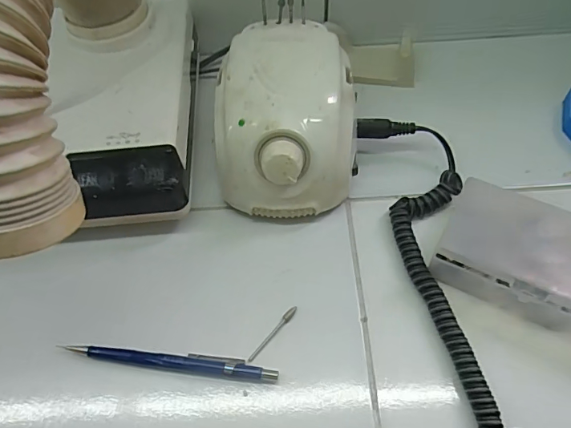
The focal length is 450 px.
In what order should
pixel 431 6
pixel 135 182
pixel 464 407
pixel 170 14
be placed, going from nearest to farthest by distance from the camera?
pixel 464 407
pixel 135 182
pixel 170 14
pixel 431 6

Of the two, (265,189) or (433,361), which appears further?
(265,189)

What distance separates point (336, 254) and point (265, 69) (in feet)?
0.457

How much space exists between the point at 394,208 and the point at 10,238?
0.240 m

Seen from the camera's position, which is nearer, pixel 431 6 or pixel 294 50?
pixel 294 50

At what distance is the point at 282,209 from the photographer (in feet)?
1.067

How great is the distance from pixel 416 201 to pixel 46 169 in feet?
0.789

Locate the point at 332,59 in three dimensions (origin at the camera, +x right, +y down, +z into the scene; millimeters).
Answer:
(34, -111, 325)

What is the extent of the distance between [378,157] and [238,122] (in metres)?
0.122

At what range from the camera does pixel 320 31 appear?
0.345 m

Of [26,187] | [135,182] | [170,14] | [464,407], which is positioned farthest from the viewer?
[170,14]

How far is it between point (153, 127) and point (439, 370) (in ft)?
0.796

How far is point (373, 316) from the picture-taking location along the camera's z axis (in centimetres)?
29.8

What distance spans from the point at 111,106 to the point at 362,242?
0.205 m

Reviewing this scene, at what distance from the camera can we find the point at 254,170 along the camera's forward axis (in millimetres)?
312

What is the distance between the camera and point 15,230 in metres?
0.198

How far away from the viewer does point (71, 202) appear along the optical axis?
21.9 cm

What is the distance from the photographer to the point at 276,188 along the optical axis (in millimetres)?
314

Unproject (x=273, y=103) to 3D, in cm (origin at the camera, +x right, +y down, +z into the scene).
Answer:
(-0.8, -7.5, 30.7)

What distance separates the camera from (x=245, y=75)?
1.037 feet

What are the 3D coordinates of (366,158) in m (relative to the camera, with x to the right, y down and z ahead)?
(0.065, -0.045, 0.367)

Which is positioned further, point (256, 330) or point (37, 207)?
point (256, 330)

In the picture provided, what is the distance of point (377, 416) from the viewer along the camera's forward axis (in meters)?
0.265
